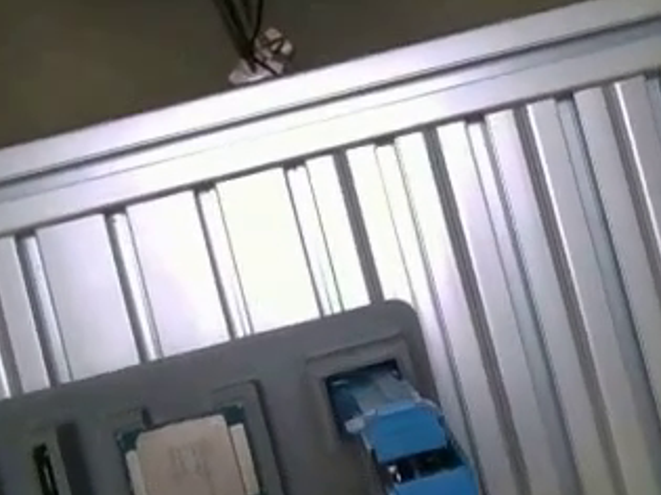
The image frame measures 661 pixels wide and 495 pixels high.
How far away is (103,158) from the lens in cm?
35.5

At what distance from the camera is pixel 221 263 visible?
0.352m

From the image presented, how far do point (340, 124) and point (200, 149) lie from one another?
61 millimetres

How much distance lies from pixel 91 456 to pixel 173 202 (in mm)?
110

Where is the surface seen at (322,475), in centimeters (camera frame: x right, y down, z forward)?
(-0.3, 9.3, 33.6)

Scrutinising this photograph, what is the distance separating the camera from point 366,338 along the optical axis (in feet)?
1.107

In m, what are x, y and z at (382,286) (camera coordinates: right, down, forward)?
(0.022, 0.017, 0.350)

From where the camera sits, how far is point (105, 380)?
13.43 inches

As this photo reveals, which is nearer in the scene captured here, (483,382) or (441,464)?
(441,464)

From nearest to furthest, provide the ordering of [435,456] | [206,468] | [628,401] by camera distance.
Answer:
[435,456] < [206,468] < [628,401]

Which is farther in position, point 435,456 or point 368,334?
point 368,334

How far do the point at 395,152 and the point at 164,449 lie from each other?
0.155m

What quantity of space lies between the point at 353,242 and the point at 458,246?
4.5 centimetres

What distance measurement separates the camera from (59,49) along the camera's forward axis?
118.5 cm

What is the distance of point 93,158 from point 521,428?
8.45 inches

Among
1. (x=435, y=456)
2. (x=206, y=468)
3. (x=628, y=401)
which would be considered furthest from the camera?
(x=628, y=401)

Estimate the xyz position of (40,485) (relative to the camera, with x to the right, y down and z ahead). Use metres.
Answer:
(-0.109, 0.090, 0.310)

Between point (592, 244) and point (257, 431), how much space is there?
0.162 m

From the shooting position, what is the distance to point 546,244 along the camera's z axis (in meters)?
0.350

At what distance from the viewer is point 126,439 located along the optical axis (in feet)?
1.079

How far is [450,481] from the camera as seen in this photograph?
187 mm

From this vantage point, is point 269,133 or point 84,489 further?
point 269,133

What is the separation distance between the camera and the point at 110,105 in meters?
1.177
